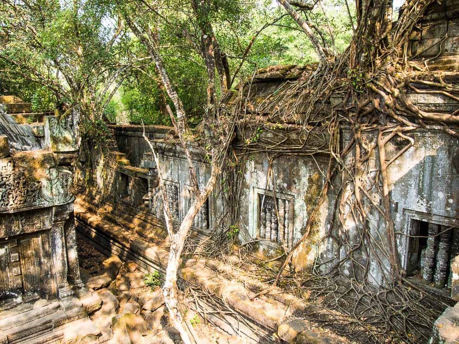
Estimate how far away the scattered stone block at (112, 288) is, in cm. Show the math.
Edges: (115, 279), (115, 296)
Real size ≈ 33.8 cm
Size in the image = 296 - 279 = 17 px
Focal length ≈ 350 px
Distance from the camera = focal length × real size / size in the image = 350 × 33.8 / 17 = 695.9 cm
